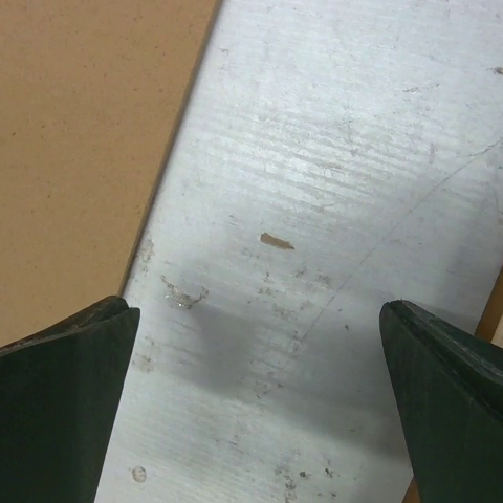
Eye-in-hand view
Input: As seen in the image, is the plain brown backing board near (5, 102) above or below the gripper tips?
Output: Above.
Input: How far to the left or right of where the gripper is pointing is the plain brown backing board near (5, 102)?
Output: Left by 10.3 centimetres.
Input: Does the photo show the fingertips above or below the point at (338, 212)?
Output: Below.
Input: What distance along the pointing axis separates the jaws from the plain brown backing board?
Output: About 8.3 centimetres.
